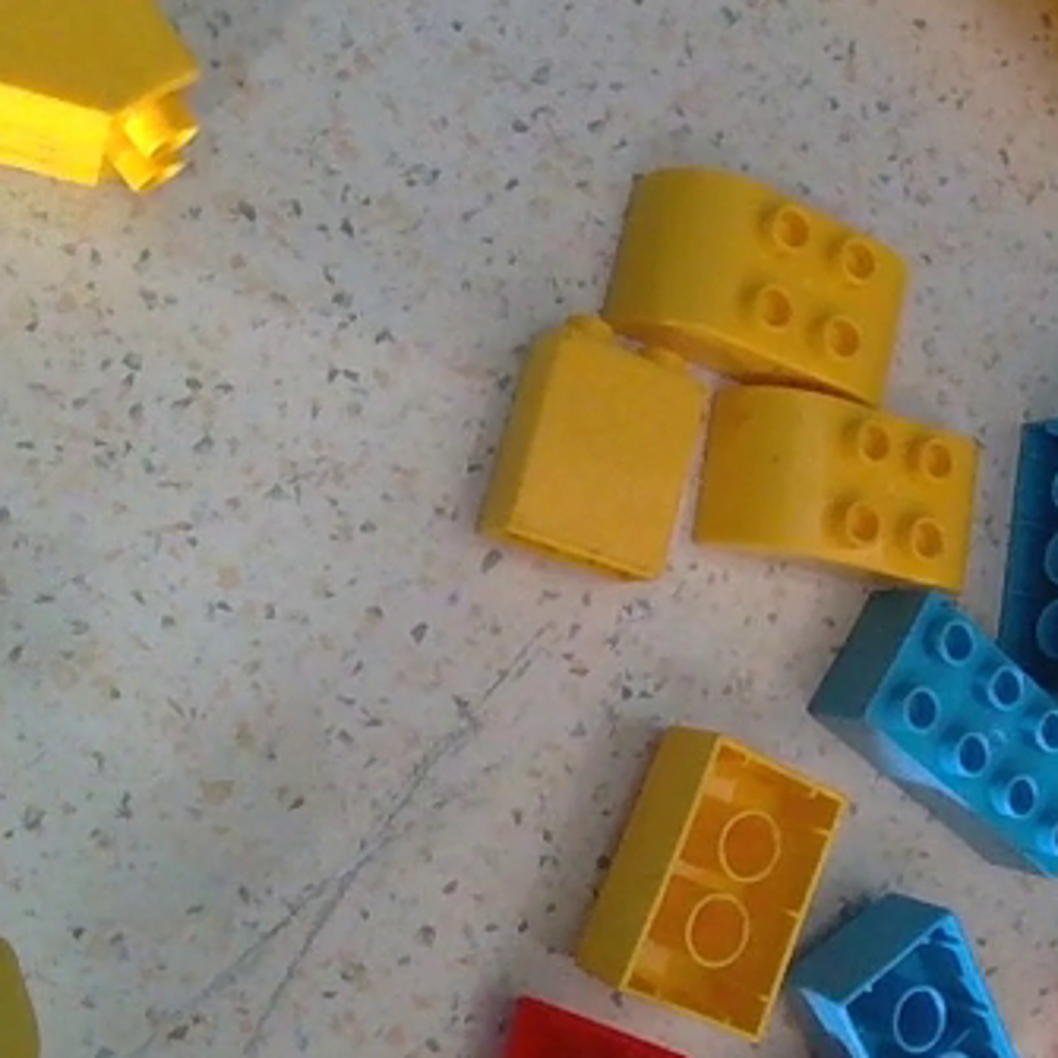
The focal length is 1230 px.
If one arm comes in from the left edge of the photo and another from the right, which arm is farther from the yellow-orange lego near (740, 279), right or left? left
If the robot finishes with the yellow lego near (26, 42) and moves on to the yellow-orange lego near (740, 279), is its sideways motion in the image to the right or left? right
